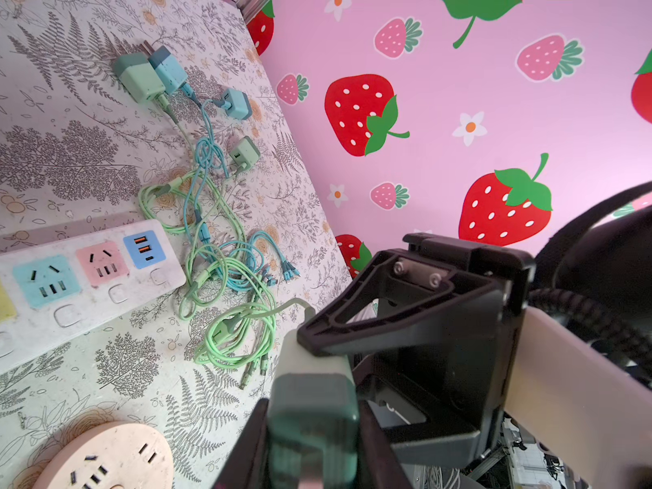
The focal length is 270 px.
Q1. Find the depth of the spot at pixel (424, 402). Measure in cm.
A1. Looks like 14.0cm.

Q2. How much more remote from the camera is the spot at pixel (276, 149) than the spot at pixel (210, 283) (cm)?
A2. About 24.5cm.

Q3. I want to know how far the spot at pixel (55, 412) is from the camera. Measure in cm.
A3. Estimated at 21.4cm.

